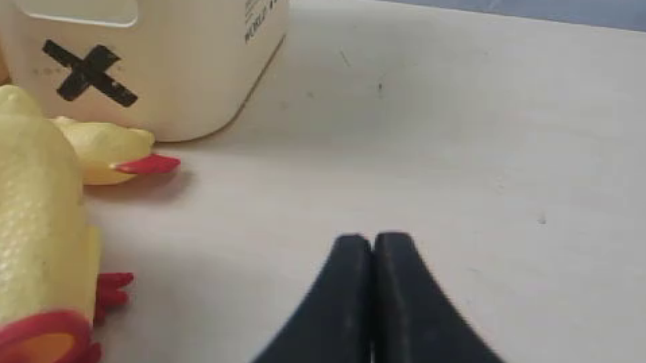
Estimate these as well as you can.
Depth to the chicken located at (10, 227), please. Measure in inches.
10.9

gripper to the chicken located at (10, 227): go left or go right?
left

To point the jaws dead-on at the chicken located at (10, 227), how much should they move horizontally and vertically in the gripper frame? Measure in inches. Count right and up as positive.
-5.8, -2.8

